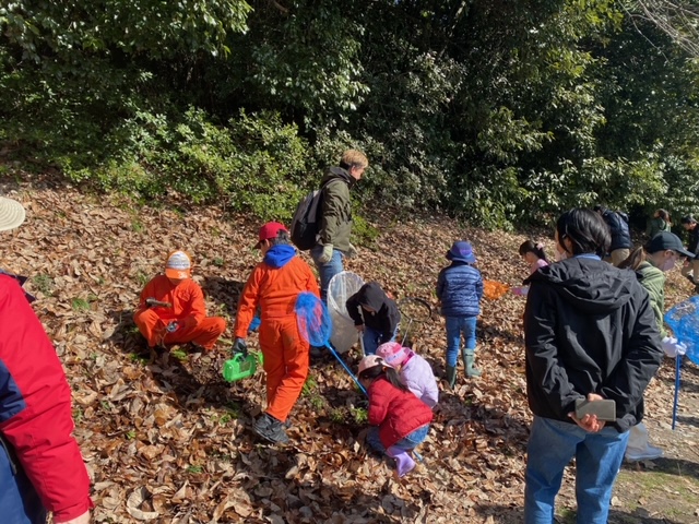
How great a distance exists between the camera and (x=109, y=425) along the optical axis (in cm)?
422

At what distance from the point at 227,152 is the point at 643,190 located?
13.7 m

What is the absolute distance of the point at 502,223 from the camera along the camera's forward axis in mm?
14516

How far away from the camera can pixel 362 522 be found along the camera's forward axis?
3.77 meters

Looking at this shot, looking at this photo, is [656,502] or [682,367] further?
[682,367]

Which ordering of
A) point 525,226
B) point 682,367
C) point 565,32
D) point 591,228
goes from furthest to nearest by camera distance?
point 525,226 > point 565,32 > point 682,367 > point 591,228

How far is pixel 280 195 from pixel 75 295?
14.9 ft

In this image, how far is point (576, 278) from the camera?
8.57 feet

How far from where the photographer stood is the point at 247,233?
852cm

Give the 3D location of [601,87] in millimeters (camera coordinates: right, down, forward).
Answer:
(8239, -5701, 15828)

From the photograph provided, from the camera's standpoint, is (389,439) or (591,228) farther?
(389,439)

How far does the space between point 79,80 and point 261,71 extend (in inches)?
128

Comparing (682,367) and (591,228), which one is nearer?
(591,228)

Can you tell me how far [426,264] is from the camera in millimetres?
9852

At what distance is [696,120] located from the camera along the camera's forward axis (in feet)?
52.8

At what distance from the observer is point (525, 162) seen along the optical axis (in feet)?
52.6

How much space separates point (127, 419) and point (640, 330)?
13.4ft

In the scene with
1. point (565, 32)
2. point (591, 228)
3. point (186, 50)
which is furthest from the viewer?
point (565, 32)

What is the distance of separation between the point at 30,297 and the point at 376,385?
3.00 metres

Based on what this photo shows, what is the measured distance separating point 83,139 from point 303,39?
15.2ft

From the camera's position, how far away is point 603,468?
279cm

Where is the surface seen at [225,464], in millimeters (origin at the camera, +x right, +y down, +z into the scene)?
(-1055, 1725, 4117)

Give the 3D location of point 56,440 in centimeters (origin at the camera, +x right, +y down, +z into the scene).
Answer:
(-107, 65, 177)
